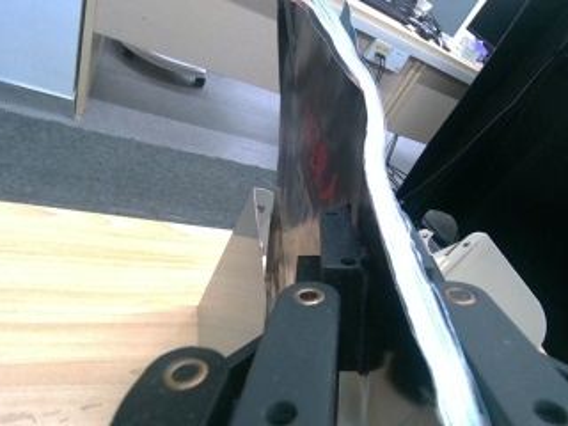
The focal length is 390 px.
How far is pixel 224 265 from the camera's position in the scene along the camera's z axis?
356 millimetres

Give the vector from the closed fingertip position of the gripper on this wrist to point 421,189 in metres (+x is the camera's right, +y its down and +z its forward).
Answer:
(0.588, -0.114, 1.542)

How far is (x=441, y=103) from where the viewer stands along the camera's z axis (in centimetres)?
174.3

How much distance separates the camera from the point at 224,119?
1918mm

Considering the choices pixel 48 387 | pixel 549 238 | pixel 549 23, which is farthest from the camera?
pixel 549 238

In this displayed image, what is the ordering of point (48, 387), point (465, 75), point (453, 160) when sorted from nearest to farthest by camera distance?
point (48, 387), point (453, 160), point (465, 75)

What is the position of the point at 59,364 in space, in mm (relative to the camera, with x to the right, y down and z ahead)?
(-181, 123, 329)

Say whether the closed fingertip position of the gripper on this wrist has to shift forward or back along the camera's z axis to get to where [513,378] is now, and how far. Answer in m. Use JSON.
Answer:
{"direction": "back", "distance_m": 0.062}

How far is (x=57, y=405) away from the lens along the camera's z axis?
30.9 cm

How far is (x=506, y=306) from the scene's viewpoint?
1.323 ft

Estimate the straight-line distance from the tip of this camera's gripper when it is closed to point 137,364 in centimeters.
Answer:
30.9

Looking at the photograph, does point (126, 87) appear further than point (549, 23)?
Yes

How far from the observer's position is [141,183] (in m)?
1.402

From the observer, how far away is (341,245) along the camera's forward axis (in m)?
0.087

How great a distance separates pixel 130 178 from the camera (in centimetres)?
139.9

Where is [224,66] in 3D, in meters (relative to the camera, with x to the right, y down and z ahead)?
(-0.220, -0.550, 1.470)

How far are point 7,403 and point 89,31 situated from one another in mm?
1302

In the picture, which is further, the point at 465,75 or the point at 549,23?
the point at 465,75

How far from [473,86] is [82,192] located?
55.01 inches

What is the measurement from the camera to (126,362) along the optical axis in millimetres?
350

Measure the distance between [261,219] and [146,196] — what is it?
1144mm

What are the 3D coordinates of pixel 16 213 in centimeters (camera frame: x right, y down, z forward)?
(-26.6, 0.1, 41.0)

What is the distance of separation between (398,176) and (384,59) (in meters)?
0.767

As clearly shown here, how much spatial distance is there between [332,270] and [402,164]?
2.216m

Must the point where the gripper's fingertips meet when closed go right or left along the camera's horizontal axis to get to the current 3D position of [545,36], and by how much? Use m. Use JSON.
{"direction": "right", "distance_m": 0.881}

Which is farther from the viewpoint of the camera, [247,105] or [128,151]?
[247,105]

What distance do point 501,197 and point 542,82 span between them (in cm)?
47.7
